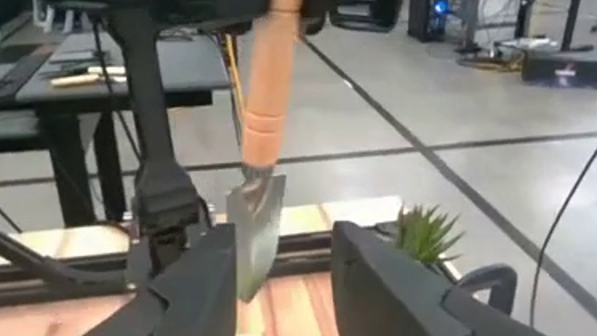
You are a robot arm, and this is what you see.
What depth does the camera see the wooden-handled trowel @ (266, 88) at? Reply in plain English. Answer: 20.4 cm from the camera.
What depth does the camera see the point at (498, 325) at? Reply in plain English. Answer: 6.8 cm from the camera.
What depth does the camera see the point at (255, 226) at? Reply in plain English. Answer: 24.7 cm from the camera.
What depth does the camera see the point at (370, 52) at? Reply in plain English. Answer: 527.3 cm from the camera.
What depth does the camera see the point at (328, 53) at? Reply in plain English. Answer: 522.9 cm from the camera.
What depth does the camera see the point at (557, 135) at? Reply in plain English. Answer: 342.9 cm from the camera.
